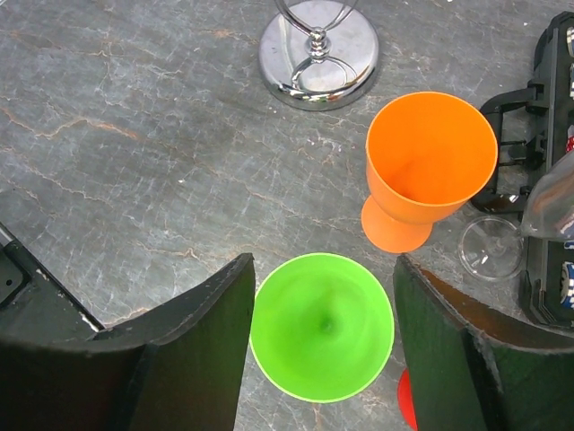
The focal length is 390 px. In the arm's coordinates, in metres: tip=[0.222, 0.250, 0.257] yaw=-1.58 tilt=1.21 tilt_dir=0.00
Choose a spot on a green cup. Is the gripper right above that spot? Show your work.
Green cup: at (323, 313)
Where the gripper would land: (333, 304)
Error right in the image ~ -0.009 m
Error up in the image ~ -0.007 m
Image right, in the arm's axes = (cos(yaw), sin(yaw)) = (cos(-1.58), sin(-1.58)) = (-0.009, -1.000)
Image up, in the arm's axes = (-sin(yaw), cos(yaw)) = (1.000, -0.009)
Move = error right * image right + error up * image up = -0.009 * (-0.009, -1.000) + (-0.007) * (1.000, -0.009) = (-0.007, 0.009) m
Goal = tip + move = (0.222, 0.250) + (-0.007, 0.009) = (0.215, 0.259) m
Length of the move = sqrt((-0.007)**2 + 0.009**2) = 0.011 m
Lined up (within 0.02 m)? 0.011 < 0.02, so yes
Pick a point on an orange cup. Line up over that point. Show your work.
Orange cup: at (431, 139)
Where the gripper would land: (333, 304)
Error right in the image ~ 0.079 m
Error up in the image ~ 0.122 m
Image right, in the arm's axes = (cos(yaw), sin(yaw)) = (cos(-1.58), sin(-1.58)) = (-0.009, -1.000)
Image up, in the arm's axes = (-sin(yaw), cos(yaw)) = (1.000, -0.009)
Move = error right * image right + error up * image up = 0.079 * (-0.009, -1.000) + 0.122 * (1.000, -0.009) = (0.121, -0.080) m
Goal = tip + move = (0.222, 0.250) + (0.121, -0.080) = (0.343, 0.170) m
Length of the move = sqrt(0.121**2 + (-0.080)**2) = 0.145 m
Lined up to begin with (within 0.02 m)? 0.145 >= 0.02, so no
